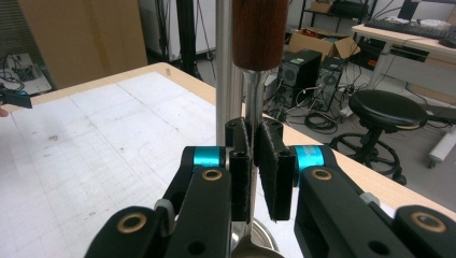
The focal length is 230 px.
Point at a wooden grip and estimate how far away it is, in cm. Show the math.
Location: (258, 24)
Endpoints: (232, 35), (284, 35)
Span in pixels = 284 - 232 = 52 px
Actual span ≈ 1.9 cm
Depth = focal length * actual span / span in pixels = 230 * 1.9 / 52 = 8.4 cm
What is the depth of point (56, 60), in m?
1.73
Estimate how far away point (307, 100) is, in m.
1.93
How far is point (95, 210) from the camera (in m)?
0.35
